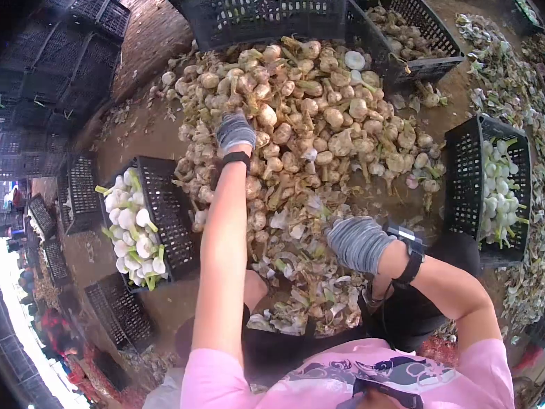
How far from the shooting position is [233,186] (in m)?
0.36

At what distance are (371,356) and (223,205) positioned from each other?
0.34 m

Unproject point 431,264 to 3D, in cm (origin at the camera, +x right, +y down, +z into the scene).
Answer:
(22.2, 8.4, 22.7)

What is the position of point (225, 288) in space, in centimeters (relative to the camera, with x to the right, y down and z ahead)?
(-6.3, 10.8, 25.8)

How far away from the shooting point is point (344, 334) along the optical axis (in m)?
0.62

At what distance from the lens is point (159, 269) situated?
574 millimetres

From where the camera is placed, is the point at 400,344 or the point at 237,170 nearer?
the point at 237,170

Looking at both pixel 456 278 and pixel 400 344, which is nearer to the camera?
pixel 456 278

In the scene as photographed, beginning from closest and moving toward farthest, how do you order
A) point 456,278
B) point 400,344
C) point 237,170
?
1. point 456,278
2. point 237,170
3. point 400,344

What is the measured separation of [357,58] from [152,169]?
0.79 metres

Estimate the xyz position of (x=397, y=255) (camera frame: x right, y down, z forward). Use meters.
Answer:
(0.169, 0.068, 0.248)

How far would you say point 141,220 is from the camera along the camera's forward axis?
0.57m

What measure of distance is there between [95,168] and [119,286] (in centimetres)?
76.9

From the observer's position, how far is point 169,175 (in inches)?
31.17

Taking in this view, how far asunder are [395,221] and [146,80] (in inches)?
56.44

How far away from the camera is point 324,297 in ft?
2.17

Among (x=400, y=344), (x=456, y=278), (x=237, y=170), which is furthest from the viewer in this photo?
(x=400, y=344)

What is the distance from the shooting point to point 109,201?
584mm

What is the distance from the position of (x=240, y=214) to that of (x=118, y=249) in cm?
52.0

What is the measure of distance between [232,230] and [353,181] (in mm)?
489

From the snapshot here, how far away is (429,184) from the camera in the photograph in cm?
54.4

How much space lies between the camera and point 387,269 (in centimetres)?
24.8
